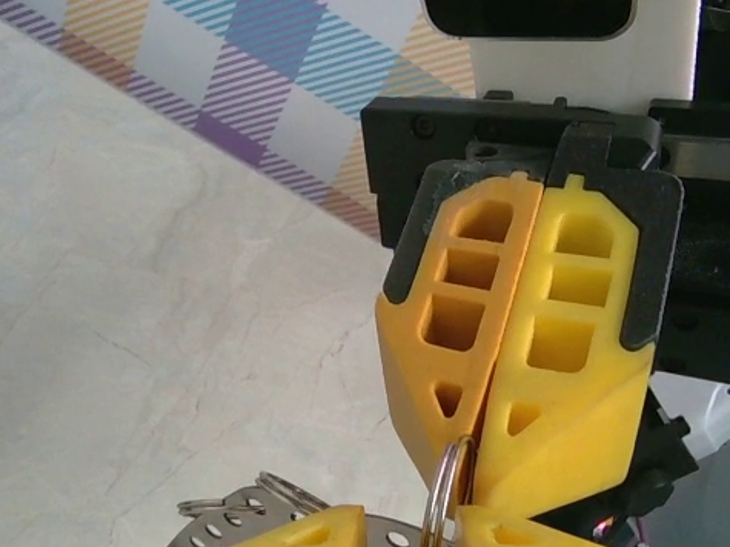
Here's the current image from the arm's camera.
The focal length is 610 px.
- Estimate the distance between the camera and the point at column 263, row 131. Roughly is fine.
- 73 centimeters
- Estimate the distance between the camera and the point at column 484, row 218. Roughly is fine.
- 12 centimeters
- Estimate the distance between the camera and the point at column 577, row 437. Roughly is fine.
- 9 centimeters
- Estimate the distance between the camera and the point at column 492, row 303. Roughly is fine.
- 11 centimeters
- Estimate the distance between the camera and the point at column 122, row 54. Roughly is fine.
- 73 centimeters
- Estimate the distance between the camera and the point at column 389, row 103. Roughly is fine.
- 15 centimeters
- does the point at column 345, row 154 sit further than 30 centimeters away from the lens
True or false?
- true
